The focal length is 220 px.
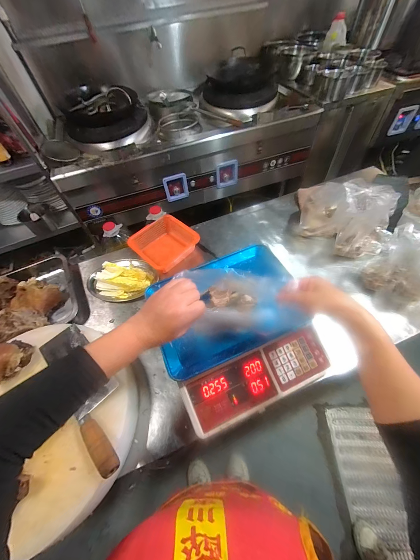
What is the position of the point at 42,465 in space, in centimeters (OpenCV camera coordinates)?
(-28.1, 31.1, 37.3)

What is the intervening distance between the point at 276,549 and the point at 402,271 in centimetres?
60.5

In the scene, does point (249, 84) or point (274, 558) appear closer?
point (274, 558)

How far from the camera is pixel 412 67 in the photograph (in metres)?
1.512

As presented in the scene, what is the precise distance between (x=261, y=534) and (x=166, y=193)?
1470mm

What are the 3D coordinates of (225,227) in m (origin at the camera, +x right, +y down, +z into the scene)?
(0.055, -0.185, 0.781)

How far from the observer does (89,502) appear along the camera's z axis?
36.0cm

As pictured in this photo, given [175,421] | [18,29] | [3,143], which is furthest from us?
[18,29]

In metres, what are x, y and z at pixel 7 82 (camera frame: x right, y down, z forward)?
(-1.071, -1.044, 1.177)

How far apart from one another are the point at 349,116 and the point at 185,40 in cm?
138.0

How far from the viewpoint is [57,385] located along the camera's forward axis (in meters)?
0.255

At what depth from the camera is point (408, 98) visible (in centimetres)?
144.5

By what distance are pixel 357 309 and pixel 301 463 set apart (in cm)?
111.8

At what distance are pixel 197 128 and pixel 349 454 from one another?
1927mm

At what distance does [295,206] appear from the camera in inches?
32.72

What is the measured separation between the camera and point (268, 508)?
0.857ft

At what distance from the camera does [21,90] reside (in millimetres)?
1250

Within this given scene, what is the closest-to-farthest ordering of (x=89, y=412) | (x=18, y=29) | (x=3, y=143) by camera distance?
(x=89, y=412), (x=3, y=143), (x=18, y=29)

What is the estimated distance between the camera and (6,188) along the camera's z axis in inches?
48.65

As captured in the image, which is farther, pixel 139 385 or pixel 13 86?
pixel 13 86

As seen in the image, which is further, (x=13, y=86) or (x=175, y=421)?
(x=13, y=86)

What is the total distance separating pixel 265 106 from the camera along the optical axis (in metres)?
1.475

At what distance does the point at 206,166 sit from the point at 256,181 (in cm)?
52.5
